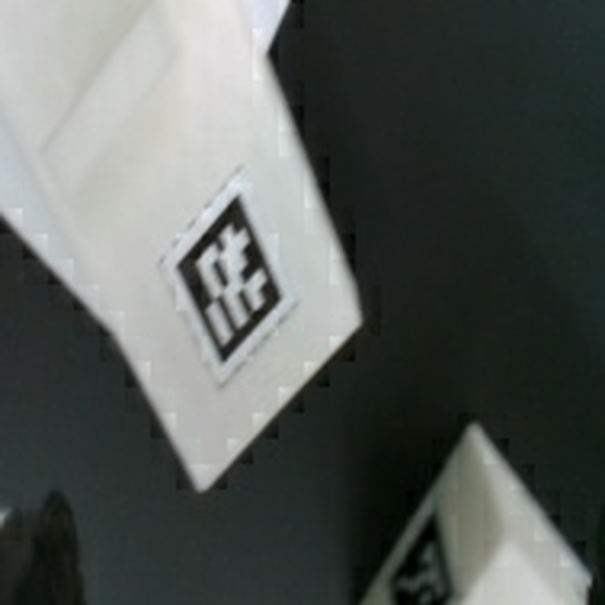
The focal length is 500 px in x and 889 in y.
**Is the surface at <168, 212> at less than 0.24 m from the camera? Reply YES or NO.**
YES

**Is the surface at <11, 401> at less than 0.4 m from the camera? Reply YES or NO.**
YES

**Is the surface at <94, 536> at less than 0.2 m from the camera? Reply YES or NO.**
YES

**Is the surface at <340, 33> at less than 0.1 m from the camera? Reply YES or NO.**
NO

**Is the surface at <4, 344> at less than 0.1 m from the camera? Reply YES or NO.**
NO

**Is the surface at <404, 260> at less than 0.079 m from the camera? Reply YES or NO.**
NO

